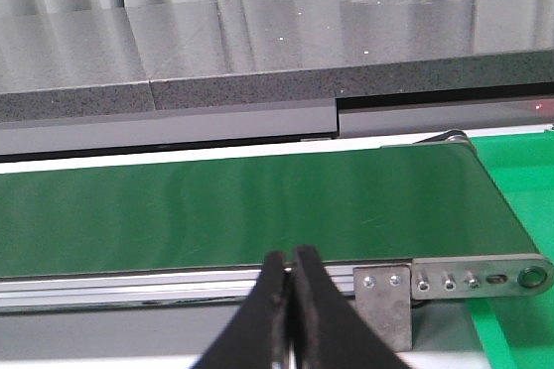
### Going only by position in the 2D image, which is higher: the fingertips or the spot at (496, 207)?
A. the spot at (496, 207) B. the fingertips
A

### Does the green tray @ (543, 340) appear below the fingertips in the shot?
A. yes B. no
A

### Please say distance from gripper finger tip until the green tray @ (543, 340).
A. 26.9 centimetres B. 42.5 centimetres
A

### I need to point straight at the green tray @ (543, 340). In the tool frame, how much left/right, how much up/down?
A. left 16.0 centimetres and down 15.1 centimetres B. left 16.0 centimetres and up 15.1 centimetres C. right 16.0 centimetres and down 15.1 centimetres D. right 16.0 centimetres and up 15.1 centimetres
C

